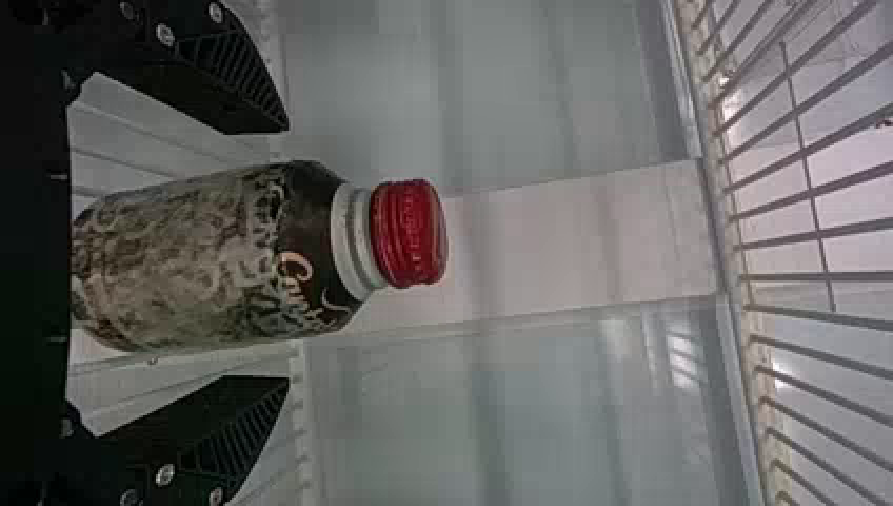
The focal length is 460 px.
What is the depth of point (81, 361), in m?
0.164
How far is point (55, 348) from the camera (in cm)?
8.1
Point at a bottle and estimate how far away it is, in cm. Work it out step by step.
Position in the image: (241, 258)
Edge pixels: (245, 170), (268, 339)
Apparent size = sqrt((268 - 245)^2 + (339 - 170)^2) = 171 px
True size: about 5.8 cm
Depth = focal length * true size / apparent size = 460 * 5.8 / 171 = 15.6 cm
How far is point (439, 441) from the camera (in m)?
0.314
